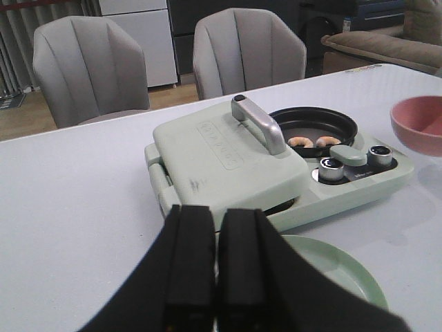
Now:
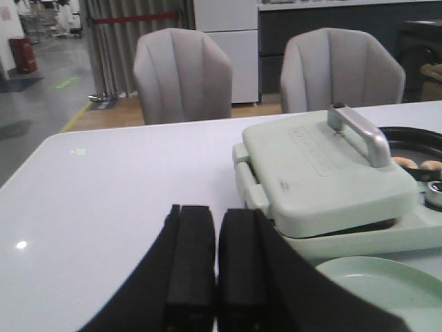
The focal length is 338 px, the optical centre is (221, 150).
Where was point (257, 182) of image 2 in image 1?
[171, 183]
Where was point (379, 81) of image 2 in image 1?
[284, 57]
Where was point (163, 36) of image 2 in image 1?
[63, 25]
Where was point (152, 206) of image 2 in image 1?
[68, 221]
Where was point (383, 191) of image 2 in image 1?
[281, 177]
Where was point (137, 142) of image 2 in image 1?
[44, 151]
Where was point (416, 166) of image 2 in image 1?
[312, 144]
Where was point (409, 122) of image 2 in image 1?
[309, 97]
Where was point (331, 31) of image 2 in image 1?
[237, 11]
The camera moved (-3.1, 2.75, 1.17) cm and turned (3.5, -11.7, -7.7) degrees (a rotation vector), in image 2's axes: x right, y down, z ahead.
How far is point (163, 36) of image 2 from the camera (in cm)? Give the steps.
Match in image 1: (63, 25)
Lens distortion: small
With the camera's turn undone = (63, 25) rotated by (-3.5, 11.7, 7.7) degrees = (158, 41)
Shift in x = 158 − 163 = -5 px, too small to triangulate
Depth ≈ 169.3 cm
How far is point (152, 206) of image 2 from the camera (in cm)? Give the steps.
Match in image 1: (68, 221)
Lens distortion: small
With the camera's turn undone = (68, 221) rotated by (-3.5, 11.7, 7.7) degrees = (135, 222)
Shift in x = 135 − 152 = -17 px
Pixels from centre = 135 − 221 = -86 px
Depth = (focal length × move right − pixels from centre × move ahead) ÷ shift = (338 × (-3.1) − (-86) × 1.17) ÷ (-17) = (-1047.8 − (-100.62)) ÷ (-17) = -947.18 ÷ (-17) = 55.7 cm
